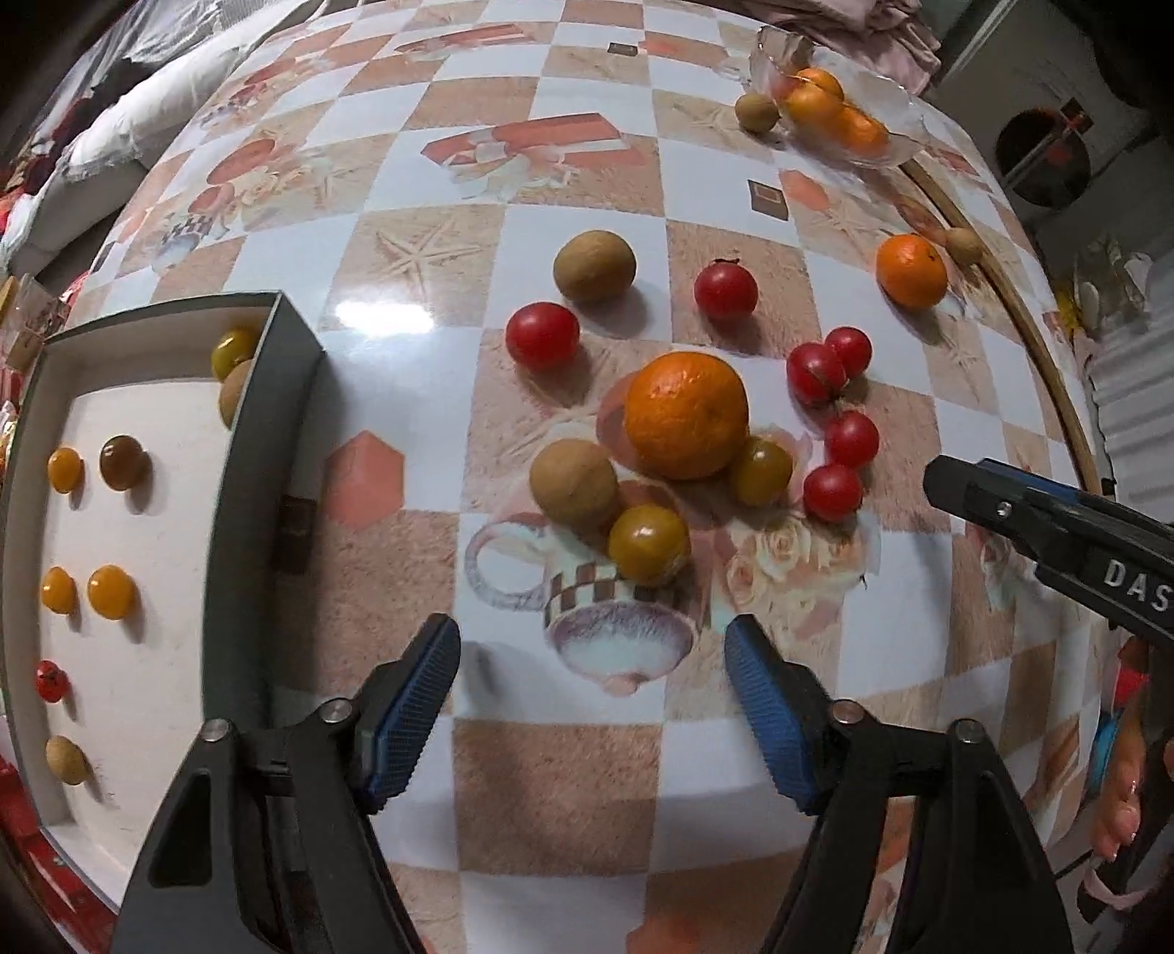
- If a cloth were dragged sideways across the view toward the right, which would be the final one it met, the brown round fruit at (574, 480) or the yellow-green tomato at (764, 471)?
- the yellow-green tomato
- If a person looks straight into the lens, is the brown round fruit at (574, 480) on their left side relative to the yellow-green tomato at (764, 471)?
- no
